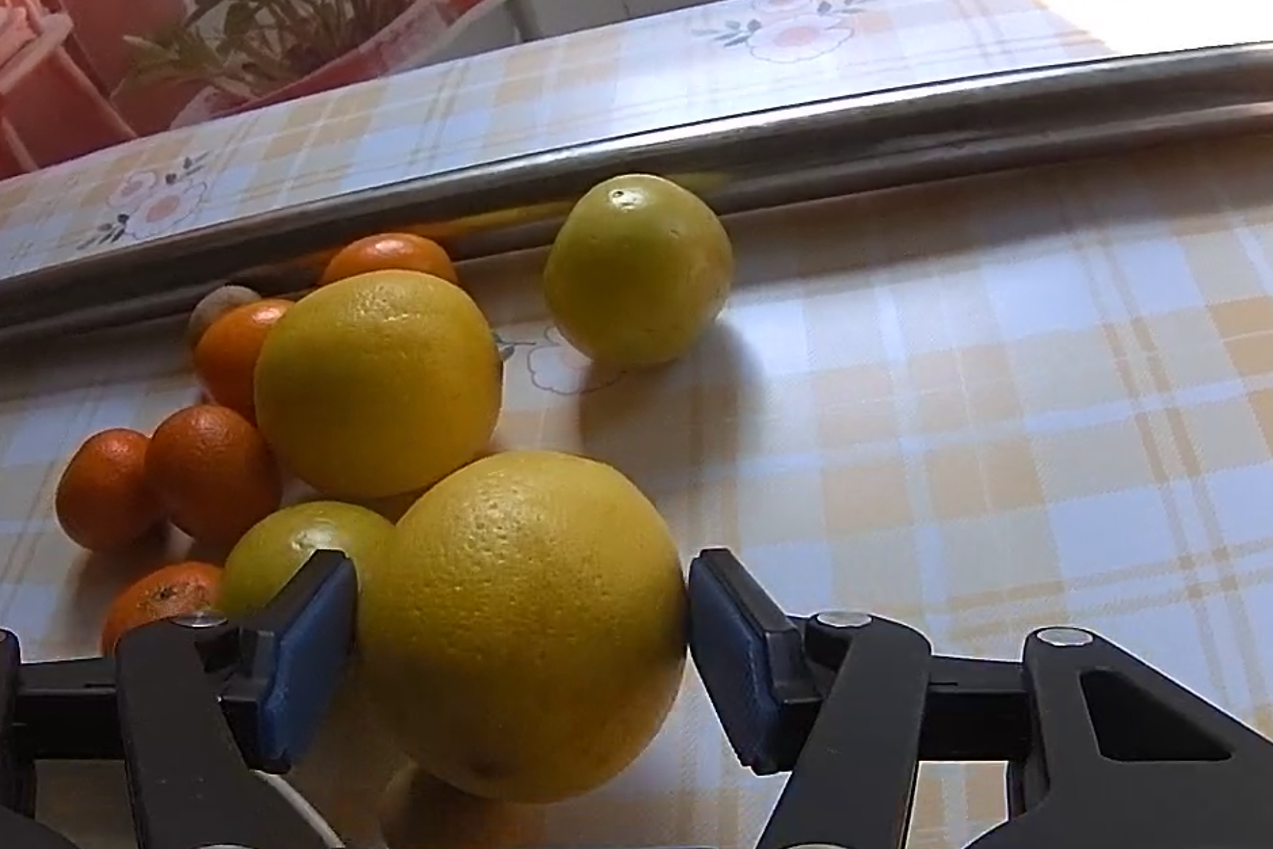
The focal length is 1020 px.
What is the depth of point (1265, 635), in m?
0.151
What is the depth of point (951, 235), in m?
0.254
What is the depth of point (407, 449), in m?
0.226
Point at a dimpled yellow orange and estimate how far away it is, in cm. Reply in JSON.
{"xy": [523, 624], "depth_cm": 12.3}
